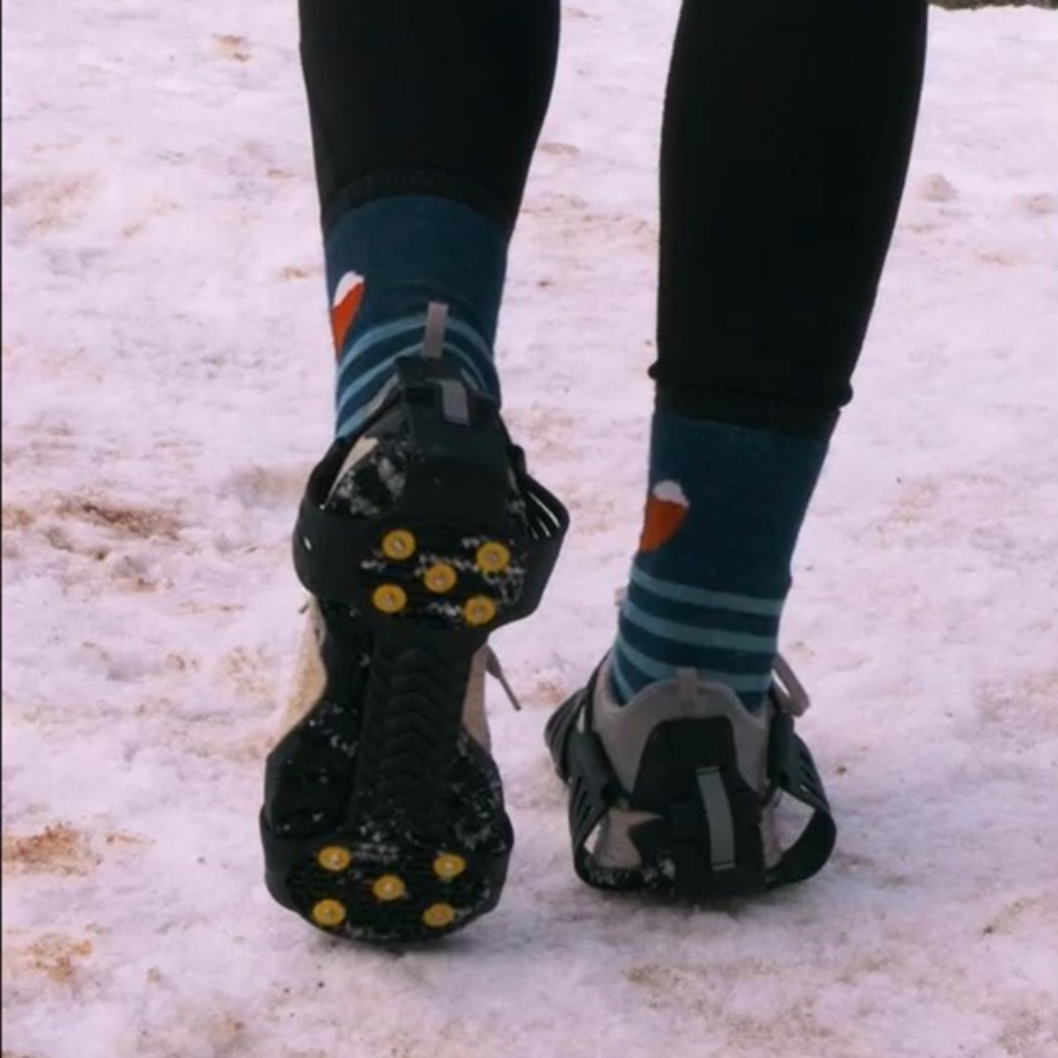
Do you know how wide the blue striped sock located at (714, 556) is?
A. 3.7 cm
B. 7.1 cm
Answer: B
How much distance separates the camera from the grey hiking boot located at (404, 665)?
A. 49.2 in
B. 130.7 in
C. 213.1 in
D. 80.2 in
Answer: A
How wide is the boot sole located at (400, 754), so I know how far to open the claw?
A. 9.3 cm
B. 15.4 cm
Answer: A
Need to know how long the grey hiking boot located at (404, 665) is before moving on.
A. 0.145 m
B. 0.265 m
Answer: B
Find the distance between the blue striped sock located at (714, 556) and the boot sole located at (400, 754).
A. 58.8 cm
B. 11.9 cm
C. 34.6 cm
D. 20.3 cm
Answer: D
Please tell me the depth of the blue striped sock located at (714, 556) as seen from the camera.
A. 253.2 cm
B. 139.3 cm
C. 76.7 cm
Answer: B
